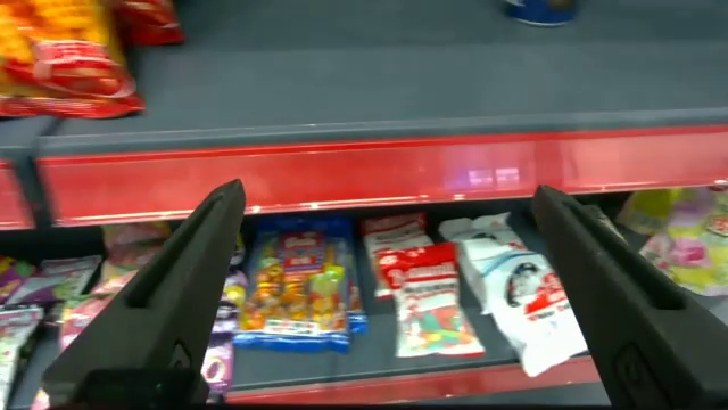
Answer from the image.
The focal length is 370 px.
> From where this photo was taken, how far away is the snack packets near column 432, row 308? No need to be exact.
54 cm
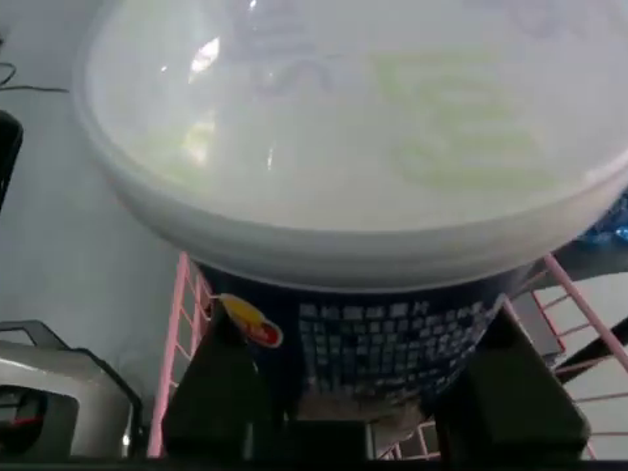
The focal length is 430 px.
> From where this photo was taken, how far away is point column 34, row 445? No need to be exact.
70 cm
